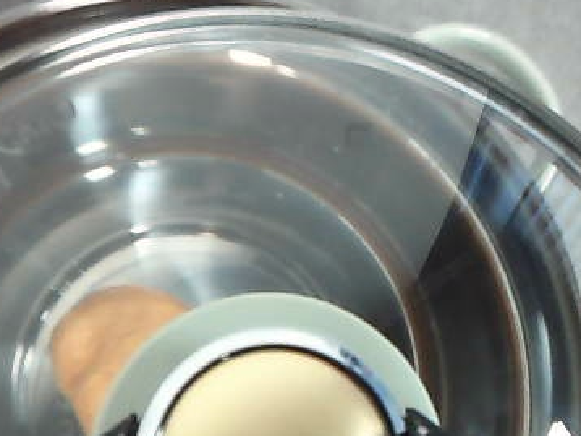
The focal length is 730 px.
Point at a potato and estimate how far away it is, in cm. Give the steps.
Pixel: (107, 347)
Edge pixels: (63, 393), (144, 288)
Size in pixels = √((144 − 63)² + (393 − 288)²) = 133 px
Physical size ≈ 4.6 cm
Depth = focal length × physical size ÷ size in pixels = 730 × 4.6 ÷ 133 = 25.2 cm
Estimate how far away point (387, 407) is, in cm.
11.5
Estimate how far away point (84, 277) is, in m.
0.27
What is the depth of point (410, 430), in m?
0.12
